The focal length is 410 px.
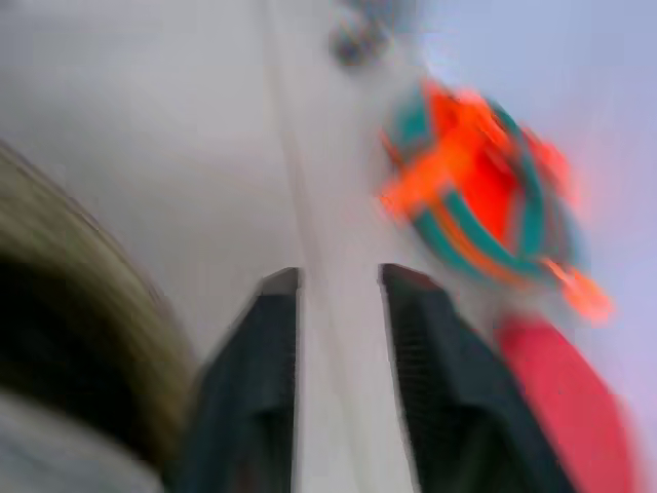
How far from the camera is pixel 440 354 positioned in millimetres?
64

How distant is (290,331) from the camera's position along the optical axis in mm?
70

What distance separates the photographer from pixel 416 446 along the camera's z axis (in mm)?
71

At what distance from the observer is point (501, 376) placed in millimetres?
61
